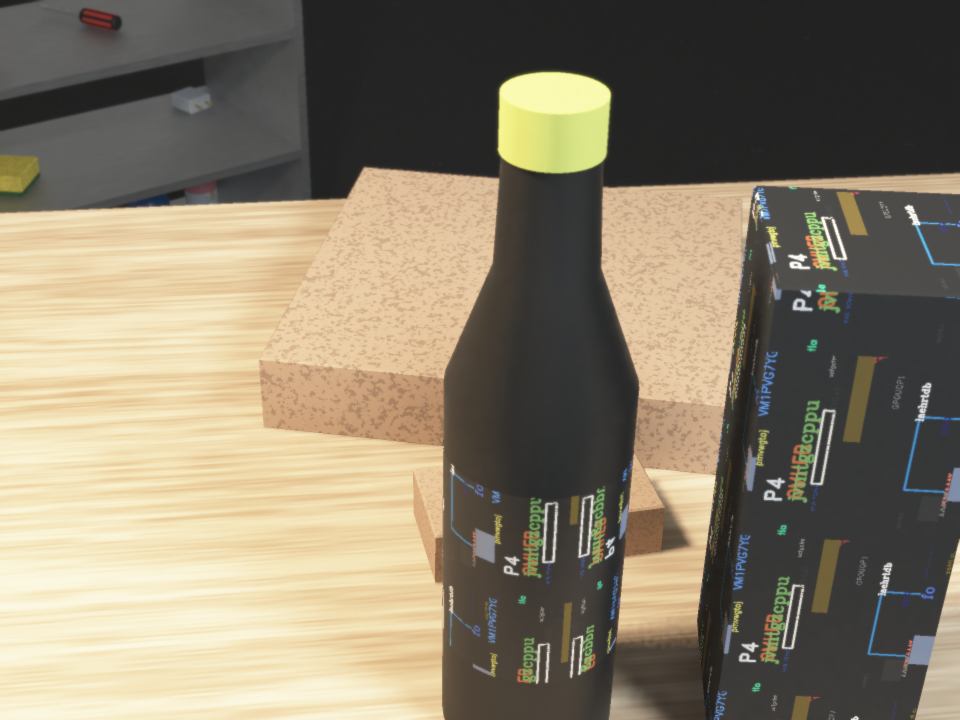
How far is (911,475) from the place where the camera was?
428 millimetres

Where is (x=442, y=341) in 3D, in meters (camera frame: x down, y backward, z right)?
(-0.008, -0.653, -0.017)

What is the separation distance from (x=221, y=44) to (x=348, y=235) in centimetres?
126.4

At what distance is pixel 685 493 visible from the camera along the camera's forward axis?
622 millimetres

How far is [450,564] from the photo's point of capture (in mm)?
464

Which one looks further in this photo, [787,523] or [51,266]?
[51,266]

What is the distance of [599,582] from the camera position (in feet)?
1.49

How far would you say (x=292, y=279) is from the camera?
778 millimetres

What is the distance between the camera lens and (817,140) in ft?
8.60

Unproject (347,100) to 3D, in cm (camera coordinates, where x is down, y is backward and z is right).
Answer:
(-49.5, -274.4, -25.3)

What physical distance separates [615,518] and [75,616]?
0.744ft

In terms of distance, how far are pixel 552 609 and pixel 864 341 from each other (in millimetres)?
128

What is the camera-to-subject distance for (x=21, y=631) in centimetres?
54.2

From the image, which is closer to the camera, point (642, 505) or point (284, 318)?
point (642, 505)

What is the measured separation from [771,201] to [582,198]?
79mm

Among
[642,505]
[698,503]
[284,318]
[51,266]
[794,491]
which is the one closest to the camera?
[794,491]

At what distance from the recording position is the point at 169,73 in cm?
284.8
